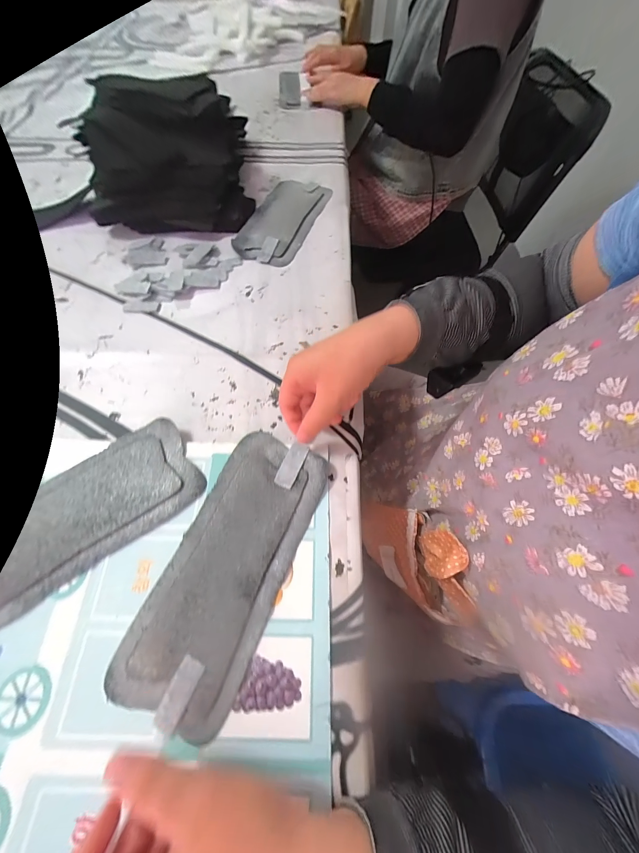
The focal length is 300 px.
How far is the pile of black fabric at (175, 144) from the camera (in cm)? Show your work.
Opposite edges: (74, 136), (245, 136)
Physical size ≈ 27.1 cm
Size in pixels = 245 - 74 = 171 px
Depth = focal length * physical size / size in pixels = 300 * 27.1 / 171 = 47.5 cm
